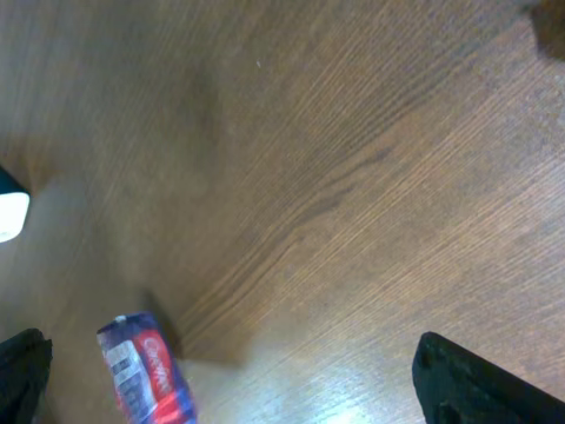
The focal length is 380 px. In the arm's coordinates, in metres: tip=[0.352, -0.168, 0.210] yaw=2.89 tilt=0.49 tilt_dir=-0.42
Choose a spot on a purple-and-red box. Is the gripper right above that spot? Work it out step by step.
Purple-and-red box: at (155, 401)
Going straight down, the gripper lands at: (371, 168)
Error right in the picture ≈ -0.148 m
Error up in the picture ≈ -0.213 m
Picture right, in the arm's axes = (cos(yaw), sin(yaw)) = (cos(2.89), sin(2.89)) = (-0.969, 0.249)
Picture up, in the arm's axes = (-sin(yaw), cos(yaw)) = (-0.249, -0.969)
Move = error right × picture right + error up × picture up = -0.148 × (-0.969, 0.249) + (-0.213) × (-0.249, -0.969) = (0.196, 0.170) m
New position = tip + move = (0.352, -0.168) + (0.196, 0.170) = (0.548, 0.002) m
Distance to move = √(0.196² + 0.170²) = 0.259 m
Lined up (within 0.02 m)? 0.259 ≥ 0.02, so no
